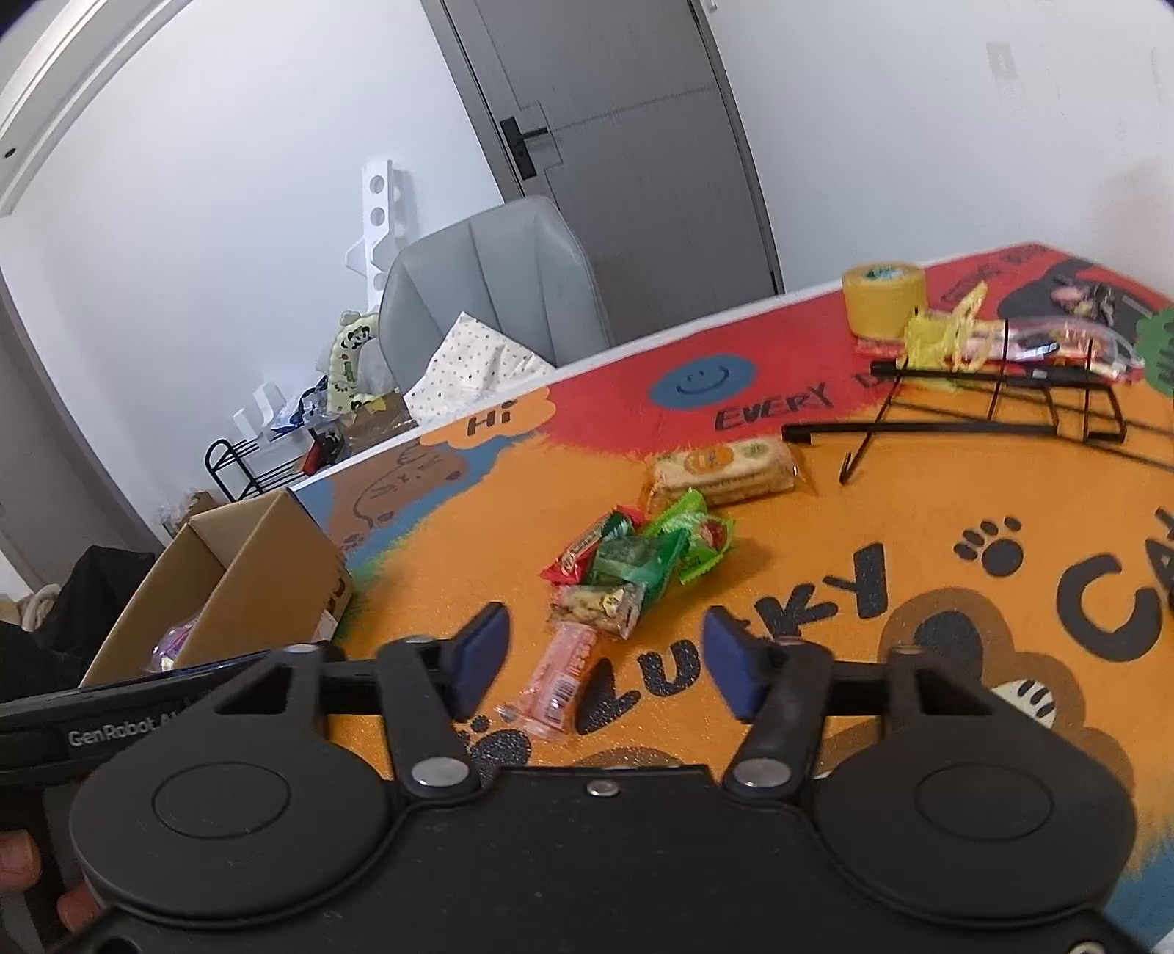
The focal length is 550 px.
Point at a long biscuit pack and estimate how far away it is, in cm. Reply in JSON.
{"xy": [723, 470], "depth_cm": 32.5}
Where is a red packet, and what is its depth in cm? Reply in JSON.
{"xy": [584, 555], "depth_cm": 31.5}
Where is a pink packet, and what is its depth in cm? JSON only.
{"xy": [562, 679], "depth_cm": 25.0}
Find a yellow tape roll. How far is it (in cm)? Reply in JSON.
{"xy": [881, 298], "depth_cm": 40.3}
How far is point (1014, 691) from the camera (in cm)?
17.6
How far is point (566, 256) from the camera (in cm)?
95.4
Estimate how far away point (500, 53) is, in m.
1.40
